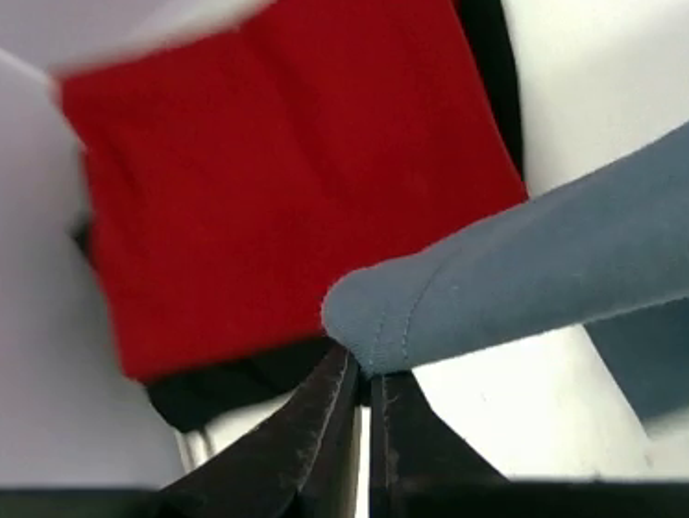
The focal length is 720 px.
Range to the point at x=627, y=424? The depth is 15.5 in.
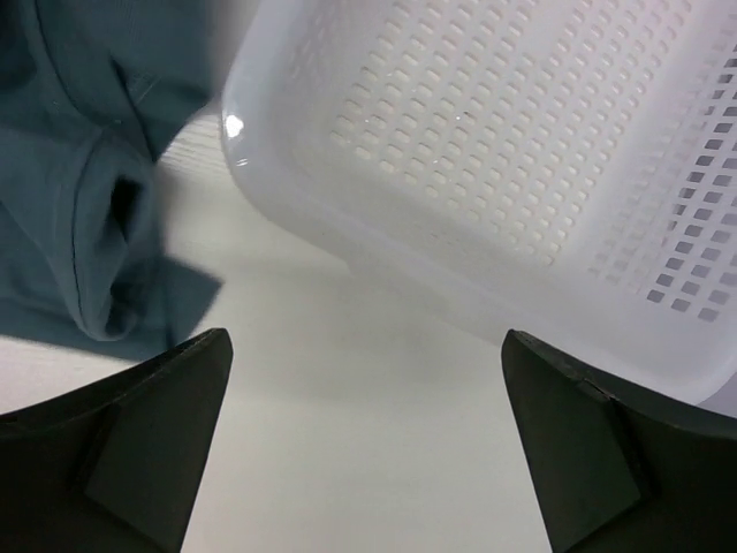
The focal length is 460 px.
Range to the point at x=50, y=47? The depth is 7.9 in.
